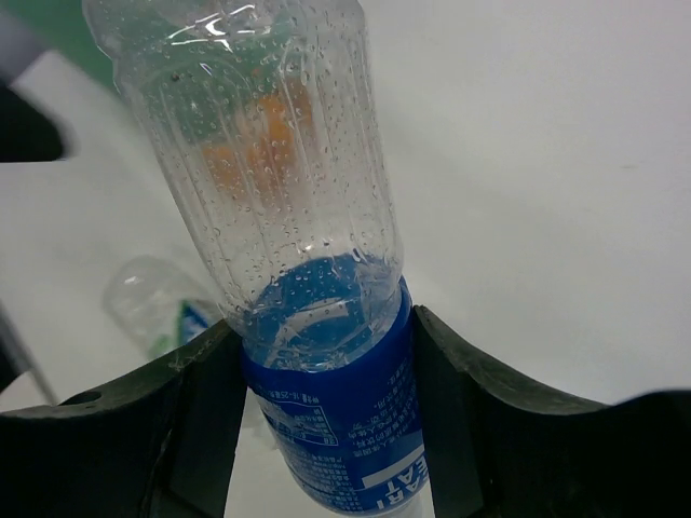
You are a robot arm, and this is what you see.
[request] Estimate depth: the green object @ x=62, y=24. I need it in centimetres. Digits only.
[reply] 29.6
